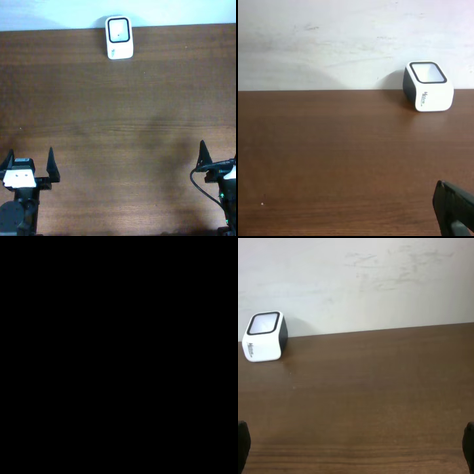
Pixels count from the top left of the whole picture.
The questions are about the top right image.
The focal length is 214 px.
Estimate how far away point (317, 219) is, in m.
0.266
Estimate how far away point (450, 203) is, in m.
0.081
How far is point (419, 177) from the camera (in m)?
0.325
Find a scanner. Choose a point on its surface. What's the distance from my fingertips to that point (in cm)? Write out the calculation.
Where the fingertips would meet: pixel (329, 193), depth ≈ 9.5 cm
Scanner: pixel (427, 86), depth ≈ 47.9 cm
Ahead = object depth - fingertip depth = 47.9 - 9.5 = 38.4 cm
Right of the fingertips ≈ 21.8 cm
Down from the fingertips ≈ -10.5 cm
Total distance = √(ahead² + right² + down²) = √(38.4² + 21.8² + (-10.5)²) = 45.4 cm
